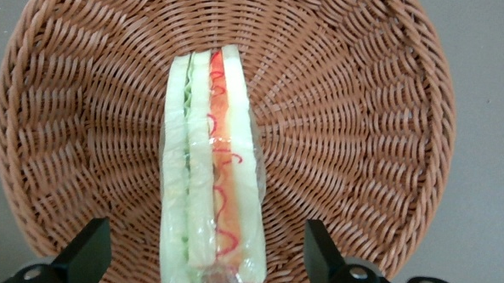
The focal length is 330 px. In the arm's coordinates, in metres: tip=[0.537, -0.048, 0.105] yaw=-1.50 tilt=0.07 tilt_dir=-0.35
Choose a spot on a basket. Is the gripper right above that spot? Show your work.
Basket: pixel (335, 36)
Going straight down, the gripper lands at: (209, 224)
Offset right in the image ≈ 0.092 m
Offset up in the image ≈ 0.105 m
Image right, in the arm's axes = (cos(yaw), sin(yaw)) = (cos(-1.50), sin(-1.50)) = (0.071, -0.997)
Image up, in the arm's axes = (-sin(yaw), cos(yaw)) = (0.997, 0.071)
Move = offset right × image right + offset up × image up = 0.092 × (0.071, -0.997) + 0.105 × (0.997, 0.071) = (0.111, -0.084) m
Target = tip + move = (0.537, -0.048) + (0.111, -0.084) = (0.648, -0.132) m
Length of the move = √(0.111² + (-0.084)²) = 0.139 m
Lined up (within 0.02 m)? 0.139 ≥ 0.02, so no
